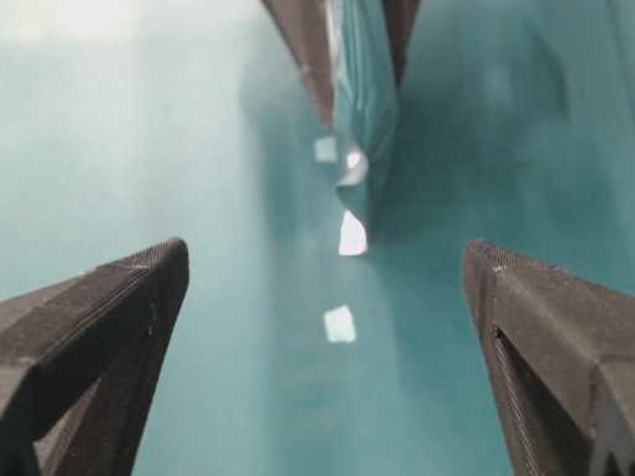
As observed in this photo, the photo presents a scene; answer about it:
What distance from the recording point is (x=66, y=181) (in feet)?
0.814

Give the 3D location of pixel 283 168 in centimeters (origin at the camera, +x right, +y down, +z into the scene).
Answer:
(-1.0, -2.1, 24.7)

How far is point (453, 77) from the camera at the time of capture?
25.6 centimetres

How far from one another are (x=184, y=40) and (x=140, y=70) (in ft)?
0.058

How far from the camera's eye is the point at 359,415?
22.1 centimetres

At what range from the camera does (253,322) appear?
0.759ft

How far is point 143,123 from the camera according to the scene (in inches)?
10.00

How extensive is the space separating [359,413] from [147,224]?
0.273ft

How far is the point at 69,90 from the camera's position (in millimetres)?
259

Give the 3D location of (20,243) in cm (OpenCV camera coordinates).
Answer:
(-8.8, 0.2, 24.1)

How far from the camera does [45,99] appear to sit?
0.259 meters

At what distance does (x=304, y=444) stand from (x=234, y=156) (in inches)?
3.49

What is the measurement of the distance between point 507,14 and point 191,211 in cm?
12.1

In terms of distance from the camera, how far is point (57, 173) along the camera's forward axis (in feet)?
0.817

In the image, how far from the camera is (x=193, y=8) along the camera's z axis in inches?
10.55

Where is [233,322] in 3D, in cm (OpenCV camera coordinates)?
(-2.4, 2.4, 23.2)

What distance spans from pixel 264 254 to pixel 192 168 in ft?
0.118

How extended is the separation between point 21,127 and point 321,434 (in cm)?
13.3
